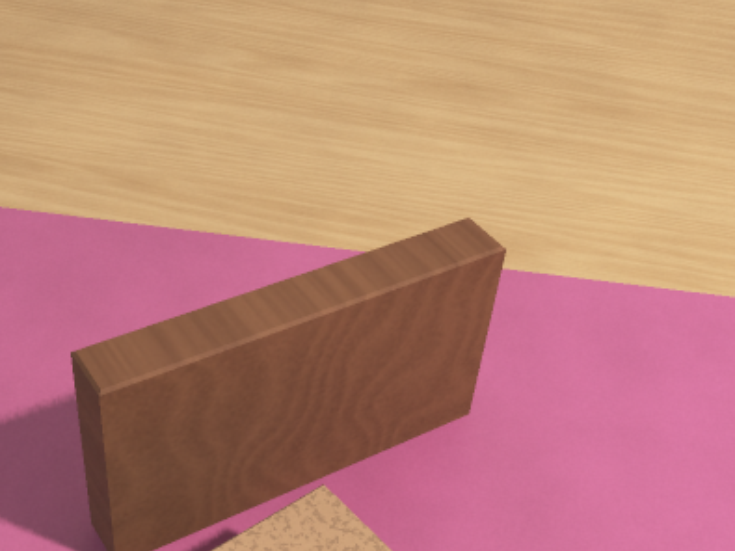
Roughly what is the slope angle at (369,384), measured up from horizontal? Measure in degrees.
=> about 90°
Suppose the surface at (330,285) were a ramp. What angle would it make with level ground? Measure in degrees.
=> about 0°
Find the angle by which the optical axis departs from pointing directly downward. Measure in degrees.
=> about 52°
